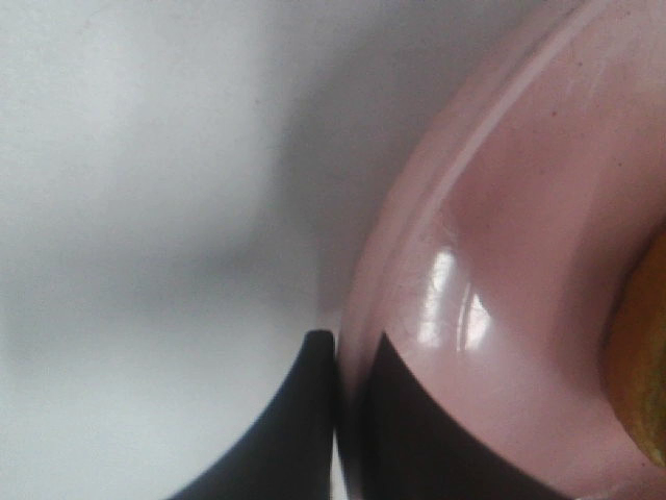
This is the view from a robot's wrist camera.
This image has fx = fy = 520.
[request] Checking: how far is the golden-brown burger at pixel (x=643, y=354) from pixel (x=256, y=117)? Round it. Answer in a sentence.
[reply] They're about 5 inches apart.
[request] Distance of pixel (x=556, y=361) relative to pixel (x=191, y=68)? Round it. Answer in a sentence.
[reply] They're about 5 inches apart.
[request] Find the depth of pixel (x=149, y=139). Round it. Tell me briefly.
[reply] Looks like 4 inches.
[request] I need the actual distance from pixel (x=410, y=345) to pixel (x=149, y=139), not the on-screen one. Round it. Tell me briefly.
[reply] About 3 inches, straight-line.
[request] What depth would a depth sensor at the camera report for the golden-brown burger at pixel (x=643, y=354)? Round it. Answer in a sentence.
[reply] Its depth is about 5 inches.
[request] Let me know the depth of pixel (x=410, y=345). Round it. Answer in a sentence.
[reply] It's about 5 inches away.
